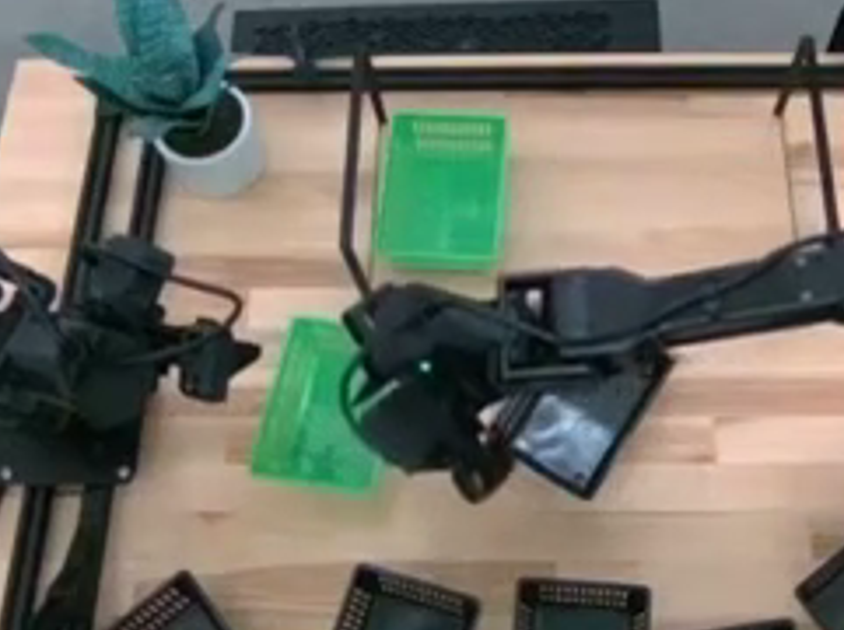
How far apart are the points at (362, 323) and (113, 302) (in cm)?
18.1
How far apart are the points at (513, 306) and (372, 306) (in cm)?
13.3
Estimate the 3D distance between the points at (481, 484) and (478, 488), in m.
0.004
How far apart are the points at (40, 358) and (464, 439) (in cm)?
31.5
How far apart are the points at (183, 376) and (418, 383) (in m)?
0.171
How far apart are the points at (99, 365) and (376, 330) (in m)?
0.202
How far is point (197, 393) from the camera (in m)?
0.802
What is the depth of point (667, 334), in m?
0.754
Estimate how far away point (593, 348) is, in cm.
74.0
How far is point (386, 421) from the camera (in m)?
0.797
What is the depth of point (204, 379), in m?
0.799
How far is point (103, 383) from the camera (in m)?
0.718
